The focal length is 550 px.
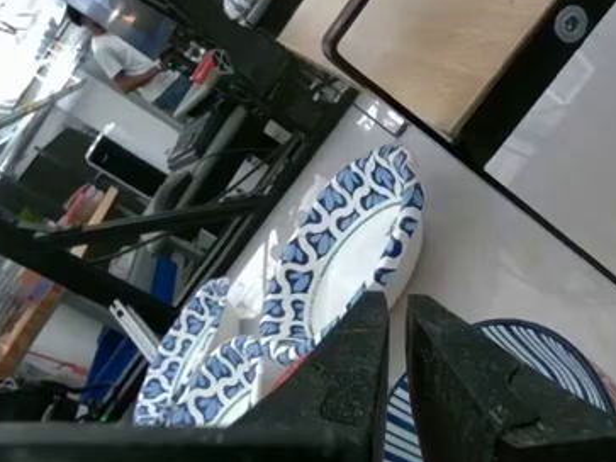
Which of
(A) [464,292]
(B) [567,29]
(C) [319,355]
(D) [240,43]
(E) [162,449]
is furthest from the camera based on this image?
(D) [240,43]

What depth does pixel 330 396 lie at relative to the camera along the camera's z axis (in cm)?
6.5

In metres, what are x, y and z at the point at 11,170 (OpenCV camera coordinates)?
(-1.841, -0.377, 3.539)

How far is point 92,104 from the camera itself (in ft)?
12.069

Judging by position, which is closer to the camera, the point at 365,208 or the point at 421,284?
the point at 421,284

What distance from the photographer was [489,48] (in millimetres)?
112

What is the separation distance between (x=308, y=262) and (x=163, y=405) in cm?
24.9

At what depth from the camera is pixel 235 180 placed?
1.108 metres

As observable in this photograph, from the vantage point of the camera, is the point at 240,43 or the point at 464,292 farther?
the point at 240,43

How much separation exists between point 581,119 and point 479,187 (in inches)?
3.04

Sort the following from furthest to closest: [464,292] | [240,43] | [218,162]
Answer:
[218,162]
[240,43]
[464,292]

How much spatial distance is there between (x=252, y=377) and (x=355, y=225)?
0.152 metres

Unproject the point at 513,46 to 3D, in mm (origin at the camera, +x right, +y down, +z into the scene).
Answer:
(44, -39, 113)

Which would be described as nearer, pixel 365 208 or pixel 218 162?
pixel 365 208

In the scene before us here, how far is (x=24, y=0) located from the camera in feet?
11.337

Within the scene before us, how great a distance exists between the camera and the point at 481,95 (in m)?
0.115

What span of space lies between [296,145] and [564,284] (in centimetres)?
52.8

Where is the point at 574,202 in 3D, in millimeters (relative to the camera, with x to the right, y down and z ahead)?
(142, -15, 283)

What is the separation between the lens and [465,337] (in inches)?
3.24

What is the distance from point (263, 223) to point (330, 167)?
16.0 centimetres

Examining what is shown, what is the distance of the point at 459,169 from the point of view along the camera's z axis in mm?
397

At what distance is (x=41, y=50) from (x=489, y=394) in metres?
4.033

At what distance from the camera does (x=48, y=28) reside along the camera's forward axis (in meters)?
3.524
